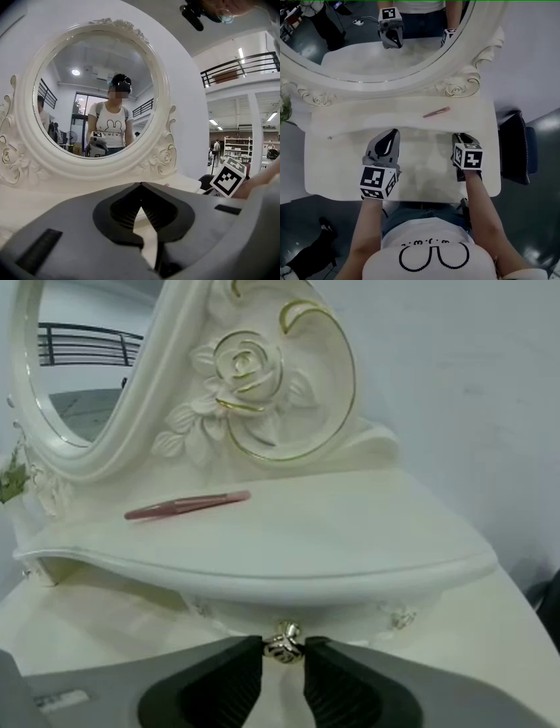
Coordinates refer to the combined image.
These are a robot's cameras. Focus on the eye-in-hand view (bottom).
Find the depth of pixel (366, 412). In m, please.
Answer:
0.180 metres
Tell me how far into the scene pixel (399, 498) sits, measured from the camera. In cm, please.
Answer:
11.3 centimetres
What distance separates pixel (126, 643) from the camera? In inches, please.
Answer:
5.4 inches
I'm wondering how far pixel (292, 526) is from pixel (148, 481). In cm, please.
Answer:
22.3 centimetres
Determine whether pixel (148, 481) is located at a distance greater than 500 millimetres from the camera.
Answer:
no
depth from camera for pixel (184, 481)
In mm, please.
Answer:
221 millimetres
